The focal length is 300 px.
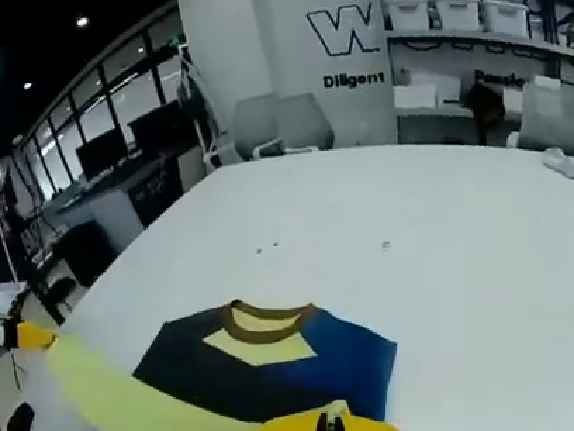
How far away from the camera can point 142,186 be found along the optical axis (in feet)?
6.958

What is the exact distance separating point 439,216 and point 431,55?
218.6 cm

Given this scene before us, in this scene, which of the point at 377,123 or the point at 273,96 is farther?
the point at 377,123

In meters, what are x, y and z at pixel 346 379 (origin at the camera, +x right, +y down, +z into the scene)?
(0.060, 0.168, 0.268)

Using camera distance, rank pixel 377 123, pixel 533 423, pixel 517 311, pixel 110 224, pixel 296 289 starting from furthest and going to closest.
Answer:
pixel 377 123 → pixel 110 224 → pixel 296 289 → pixel 517 311 → pixel 533 423

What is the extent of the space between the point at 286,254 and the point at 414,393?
32.9 cm

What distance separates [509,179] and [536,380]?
1.846 feet

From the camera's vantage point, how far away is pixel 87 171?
2330 millimetres

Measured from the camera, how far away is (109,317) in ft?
1.648

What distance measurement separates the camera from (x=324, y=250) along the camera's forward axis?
1.646 feet

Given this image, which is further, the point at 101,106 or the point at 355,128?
the point at 101,106

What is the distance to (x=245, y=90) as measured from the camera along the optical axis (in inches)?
91.77

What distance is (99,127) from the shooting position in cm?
382.4

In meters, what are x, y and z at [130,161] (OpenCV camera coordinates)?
(-1.598, -0.622, 2.711)

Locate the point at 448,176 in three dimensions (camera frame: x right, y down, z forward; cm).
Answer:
(39.0, -11.2, 65.5)

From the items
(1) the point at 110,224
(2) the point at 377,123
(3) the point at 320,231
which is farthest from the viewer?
(2) the point at 377,123

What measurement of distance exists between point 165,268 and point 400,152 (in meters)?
0.738

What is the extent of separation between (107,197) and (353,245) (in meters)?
2.184

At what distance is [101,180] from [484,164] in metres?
2.878

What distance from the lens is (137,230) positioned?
2117 mm

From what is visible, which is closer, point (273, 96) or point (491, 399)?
point (491, 399)

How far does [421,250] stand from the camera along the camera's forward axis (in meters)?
0.436

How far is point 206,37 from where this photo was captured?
2.191 metres
